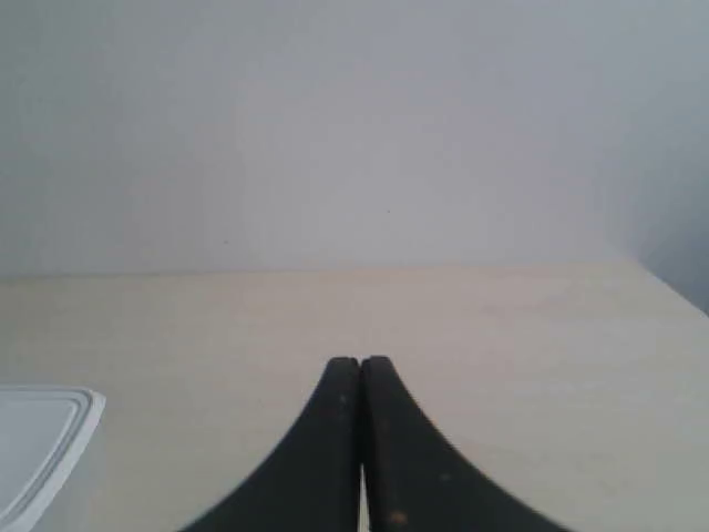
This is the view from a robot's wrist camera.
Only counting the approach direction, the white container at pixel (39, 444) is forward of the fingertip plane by 22 cm.
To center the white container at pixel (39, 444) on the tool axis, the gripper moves 23 cm to the left and 20 cm down.
